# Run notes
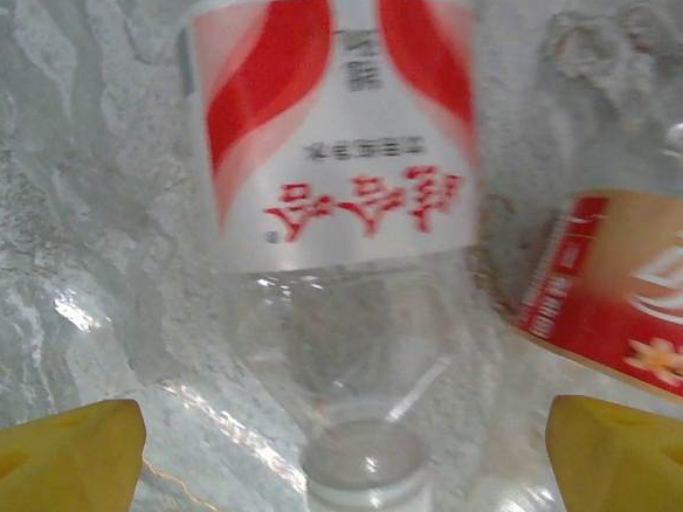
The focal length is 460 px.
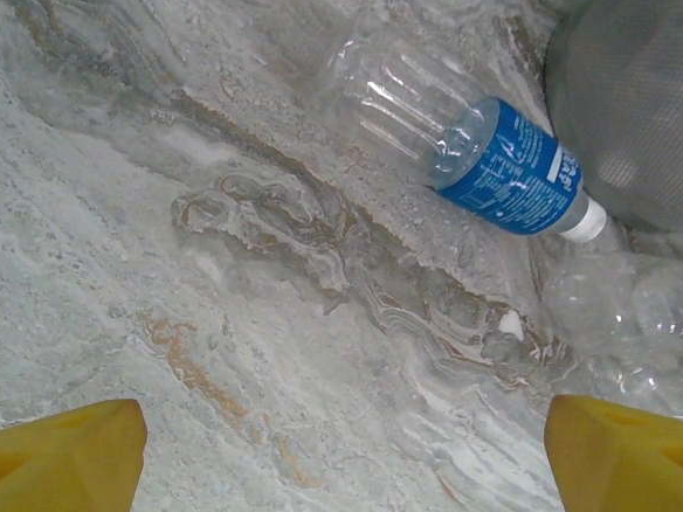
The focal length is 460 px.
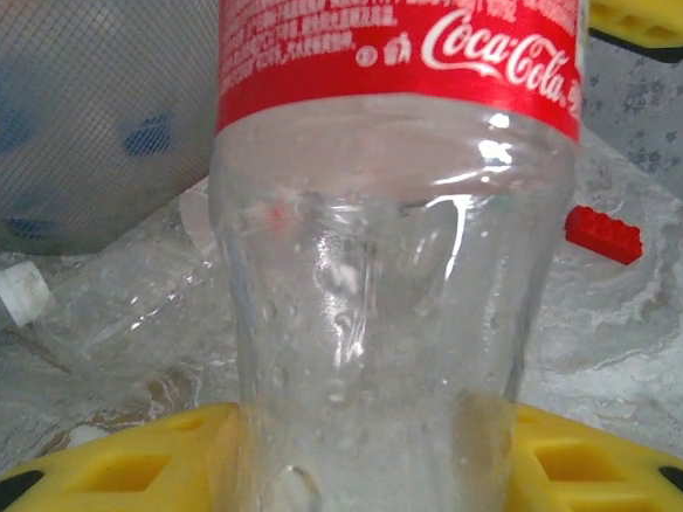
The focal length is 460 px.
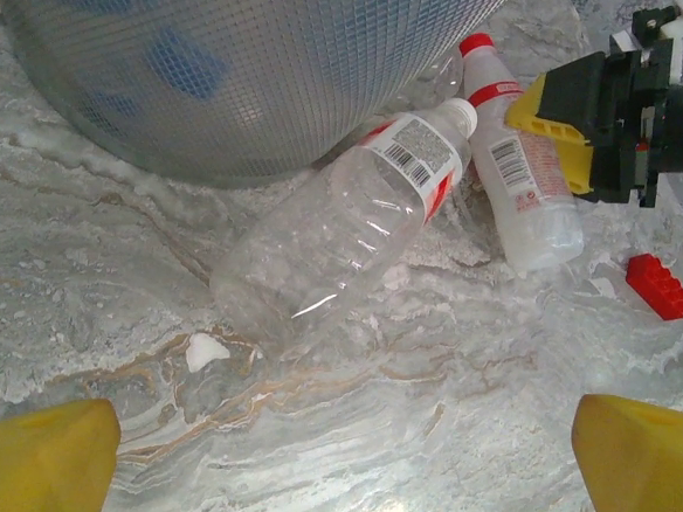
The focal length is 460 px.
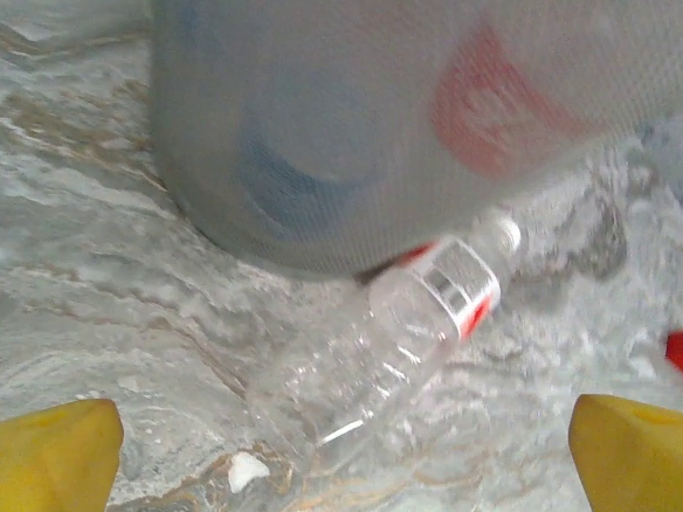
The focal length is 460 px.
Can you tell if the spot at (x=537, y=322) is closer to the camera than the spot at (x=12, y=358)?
No
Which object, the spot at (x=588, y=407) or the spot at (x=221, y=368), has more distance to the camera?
spot at (x=221, y=368)
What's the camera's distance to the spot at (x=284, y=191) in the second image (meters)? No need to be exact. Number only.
0.26
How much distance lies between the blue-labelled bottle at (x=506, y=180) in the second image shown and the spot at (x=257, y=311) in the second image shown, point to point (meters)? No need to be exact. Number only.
0.16
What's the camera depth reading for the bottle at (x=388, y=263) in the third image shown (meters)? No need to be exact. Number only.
0.06
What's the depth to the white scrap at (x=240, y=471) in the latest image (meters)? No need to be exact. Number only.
0.24
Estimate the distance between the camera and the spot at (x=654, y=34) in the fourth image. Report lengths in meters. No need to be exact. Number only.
0.32
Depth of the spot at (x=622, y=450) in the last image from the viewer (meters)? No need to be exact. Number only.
0.08
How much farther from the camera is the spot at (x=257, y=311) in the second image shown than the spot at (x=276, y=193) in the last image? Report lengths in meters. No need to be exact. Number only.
0.04
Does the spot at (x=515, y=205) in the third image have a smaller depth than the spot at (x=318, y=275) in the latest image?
Yes
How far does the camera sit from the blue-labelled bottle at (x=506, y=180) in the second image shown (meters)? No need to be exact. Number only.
0.26
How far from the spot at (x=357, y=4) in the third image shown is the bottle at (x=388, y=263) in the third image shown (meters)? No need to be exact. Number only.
0.04
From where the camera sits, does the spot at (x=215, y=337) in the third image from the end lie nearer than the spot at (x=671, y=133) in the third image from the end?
Yes
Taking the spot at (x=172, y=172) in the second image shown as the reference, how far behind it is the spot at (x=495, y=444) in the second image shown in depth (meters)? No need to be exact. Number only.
0.05
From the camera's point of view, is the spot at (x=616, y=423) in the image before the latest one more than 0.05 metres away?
Yes
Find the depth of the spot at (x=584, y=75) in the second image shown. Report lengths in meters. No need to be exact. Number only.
0.33
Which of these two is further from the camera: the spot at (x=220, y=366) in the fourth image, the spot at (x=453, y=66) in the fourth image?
spot at (x=453, y=66) in the fourth image
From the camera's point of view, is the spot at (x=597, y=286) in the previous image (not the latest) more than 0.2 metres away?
Yes
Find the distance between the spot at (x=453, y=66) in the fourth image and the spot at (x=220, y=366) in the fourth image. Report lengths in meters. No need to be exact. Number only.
0.33
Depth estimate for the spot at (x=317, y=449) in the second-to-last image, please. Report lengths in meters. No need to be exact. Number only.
0.24
